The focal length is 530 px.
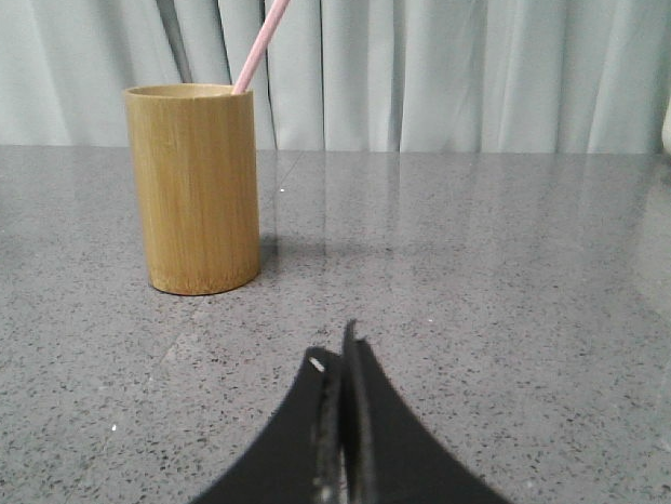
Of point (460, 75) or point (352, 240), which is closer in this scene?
point (352, 240)

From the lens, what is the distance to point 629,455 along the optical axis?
0.744 ft

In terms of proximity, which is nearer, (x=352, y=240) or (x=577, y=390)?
(x=577, y=390)

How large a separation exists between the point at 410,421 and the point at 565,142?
732 millimetres

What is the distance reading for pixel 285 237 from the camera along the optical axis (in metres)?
0.46

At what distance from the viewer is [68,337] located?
31.1 centimetres

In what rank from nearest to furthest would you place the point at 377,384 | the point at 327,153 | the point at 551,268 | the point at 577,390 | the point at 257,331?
the point at 377,384, the point at 577,390, the point at 257,331, the point at 551,268, the point at 327,153

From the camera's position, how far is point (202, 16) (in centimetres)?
70.2

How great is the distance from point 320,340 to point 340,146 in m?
0.50

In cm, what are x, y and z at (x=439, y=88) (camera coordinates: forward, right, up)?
(70.8, 13.8, 21.8)

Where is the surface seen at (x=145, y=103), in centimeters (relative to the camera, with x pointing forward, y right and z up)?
(31.2, -11.2, 8.8)

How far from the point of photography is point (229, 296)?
1.169 ft

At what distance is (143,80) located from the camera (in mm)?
745

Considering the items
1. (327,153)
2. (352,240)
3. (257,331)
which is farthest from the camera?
(327,153)

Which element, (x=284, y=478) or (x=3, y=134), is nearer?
(x=284, y=478)

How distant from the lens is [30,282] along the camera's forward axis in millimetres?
379

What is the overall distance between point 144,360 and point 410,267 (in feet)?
0.65

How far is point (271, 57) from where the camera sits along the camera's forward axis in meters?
0.72

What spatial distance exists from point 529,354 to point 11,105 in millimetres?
809

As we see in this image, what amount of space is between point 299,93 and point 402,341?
0.51 meters

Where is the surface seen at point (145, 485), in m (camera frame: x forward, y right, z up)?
(0.214, -0.075, -0.092)

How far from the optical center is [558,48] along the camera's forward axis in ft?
2.19

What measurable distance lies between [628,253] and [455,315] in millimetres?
180
